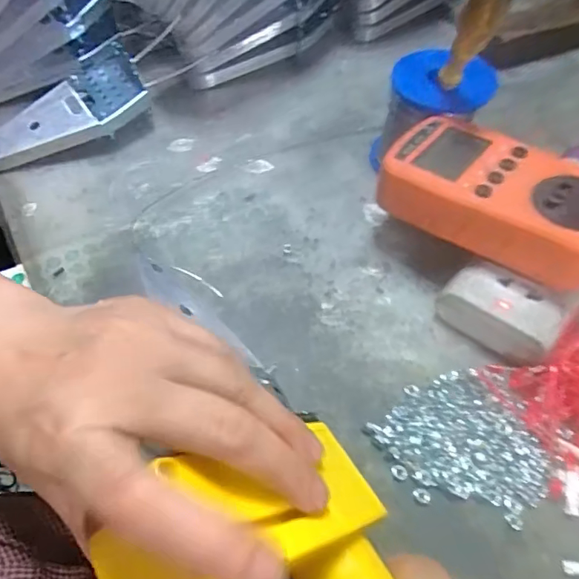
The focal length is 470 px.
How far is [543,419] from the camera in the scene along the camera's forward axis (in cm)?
26.0

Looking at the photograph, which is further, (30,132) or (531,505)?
(30,132)

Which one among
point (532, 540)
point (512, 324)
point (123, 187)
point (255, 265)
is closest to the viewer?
point (532, 540)

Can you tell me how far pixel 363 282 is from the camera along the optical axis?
317mm

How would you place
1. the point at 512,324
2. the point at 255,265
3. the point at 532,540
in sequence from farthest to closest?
the point at 255,265 > the point at 512,324 > the point at 532,540

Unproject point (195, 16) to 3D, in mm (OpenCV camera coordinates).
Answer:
(-76, -207, 385)

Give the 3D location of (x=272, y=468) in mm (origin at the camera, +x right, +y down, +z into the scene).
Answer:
(-6, 55, 139)

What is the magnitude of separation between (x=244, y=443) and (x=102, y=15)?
1.381 ft

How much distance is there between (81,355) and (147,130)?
293mm

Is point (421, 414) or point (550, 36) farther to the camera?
point (550, 36)

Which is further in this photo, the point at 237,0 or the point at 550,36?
the point at 550,36

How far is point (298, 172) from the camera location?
37.6cm

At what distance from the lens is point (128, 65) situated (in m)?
0.379

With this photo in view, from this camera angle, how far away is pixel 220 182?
36.3 cm

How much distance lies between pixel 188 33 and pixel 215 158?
104 millimetres

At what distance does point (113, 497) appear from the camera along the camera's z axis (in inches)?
4.11

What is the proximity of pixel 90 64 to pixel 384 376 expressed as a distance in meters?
0.349

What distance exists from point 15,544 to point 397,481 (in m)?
0.266

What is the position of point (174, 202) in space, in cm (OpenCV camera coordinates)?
(-8.6, -6.2, 34.6)

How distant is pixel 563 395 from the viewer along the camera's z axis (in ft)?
0.869

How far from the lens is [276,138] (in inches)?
15.65

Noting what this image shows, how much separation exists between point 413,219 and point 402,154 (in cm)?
3.9

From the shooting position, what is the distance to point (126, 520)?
0.337 feet
